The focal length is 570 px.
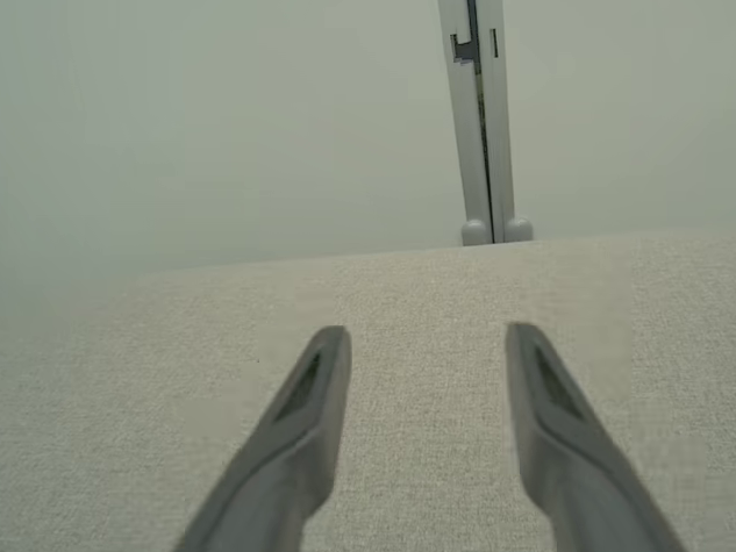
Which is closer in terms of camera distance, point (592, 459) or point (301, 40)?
point (592, 459)

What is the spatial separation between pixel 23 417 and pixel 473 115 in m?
0.63

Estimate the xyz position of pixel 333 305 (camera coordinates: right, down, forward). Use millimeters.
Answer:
(-27, 24, 456)

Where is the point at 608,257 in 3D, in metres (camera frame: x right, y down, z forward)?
(0.190, -0.014, 0.443)

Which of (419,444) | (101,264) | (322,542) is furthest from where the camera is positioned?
(101,264)

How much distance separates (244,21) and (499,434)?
2.293 feet

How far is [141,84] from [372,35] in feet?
1.17

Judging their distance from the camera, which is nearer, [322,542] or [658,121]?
[322,542]

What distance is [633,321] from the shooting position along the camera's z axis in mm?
360

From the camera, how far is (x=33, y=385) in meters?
0.44

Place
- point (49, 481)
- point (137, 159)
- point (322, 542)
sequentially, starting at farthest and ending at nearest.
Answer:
1. point (137, 159)
2. point (49, 481)
3. point (322, 542)

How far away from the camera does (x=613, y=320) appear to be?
36.6cm

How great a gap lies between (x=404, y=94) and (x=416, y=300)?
453 millimetres

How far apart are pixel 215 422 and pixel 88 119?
73.7cm

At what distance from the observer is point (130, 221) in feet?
3.28

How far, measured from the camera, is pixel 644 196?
787 mm

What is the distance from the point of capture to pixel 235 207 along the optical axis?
0.94m

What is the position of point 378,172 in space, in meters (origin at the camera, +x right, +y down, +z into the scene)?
(0.016, -0.154, 0.863)

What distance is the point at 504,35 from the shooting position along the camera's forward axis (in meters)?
0.73

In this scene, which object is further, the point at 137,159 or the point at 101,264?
the point at 101,264

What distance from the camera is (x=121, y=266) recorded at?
1.05m

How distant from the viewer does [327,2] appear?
762mm

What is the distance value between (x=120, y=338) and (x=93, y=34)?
578mm
